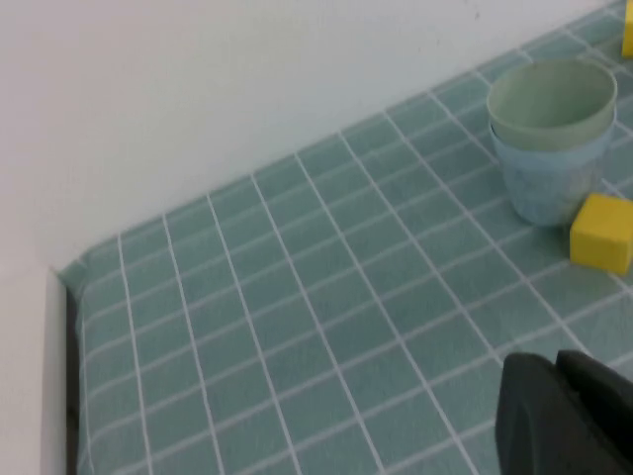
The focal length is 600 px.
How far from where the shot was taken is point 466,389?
382mm

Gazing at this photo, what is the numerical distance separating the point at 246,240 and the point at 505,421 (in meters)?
0.45

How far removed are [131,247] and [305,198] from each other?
0.18 m

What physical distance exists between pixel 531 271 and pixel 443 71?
0.27 meters

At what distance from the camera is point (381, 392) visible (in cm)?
39.8

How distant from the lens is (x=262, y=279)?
50.4cm

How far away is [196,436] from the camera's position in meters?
0.42

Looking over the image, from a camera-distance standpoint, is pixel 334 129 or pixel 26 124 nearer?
pixel 26 124

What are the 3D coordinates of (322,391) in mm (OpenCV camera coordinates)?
(3, 102, 412)

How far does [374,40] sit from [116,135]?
0.823 ft

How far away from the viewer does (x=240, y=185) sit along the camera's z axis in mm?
603

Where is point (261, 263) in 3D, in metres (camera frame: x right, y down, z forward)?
(-0.049, 0.018, 0.517)

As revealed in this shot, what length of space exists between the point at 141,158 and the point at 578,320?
39.7 centimetres

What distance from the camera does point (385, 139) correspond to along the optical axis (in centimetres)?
58.1

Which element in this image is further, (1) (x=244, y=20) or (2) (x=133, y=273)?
(2) (x=133, y=273)

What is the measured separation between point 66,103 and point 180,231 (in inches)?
5.92

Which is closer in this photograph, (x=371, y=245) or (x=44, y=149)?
(x=371, y=245)

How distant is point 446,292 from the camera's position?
0.44m

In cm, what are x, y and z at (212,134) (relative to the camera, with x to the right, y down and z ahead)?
(-10.0, -10.4, 57.2)

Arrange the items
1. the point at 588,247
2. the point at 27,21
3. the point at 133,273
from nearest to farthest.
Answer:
the point at 588,247 < the point at 27,21 < the point at 133,273

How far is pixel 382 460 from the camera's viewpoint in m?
0.37

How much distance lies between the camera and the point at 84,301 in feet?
1.83

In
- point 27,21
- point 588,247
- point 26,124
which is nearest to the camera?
point 588,247
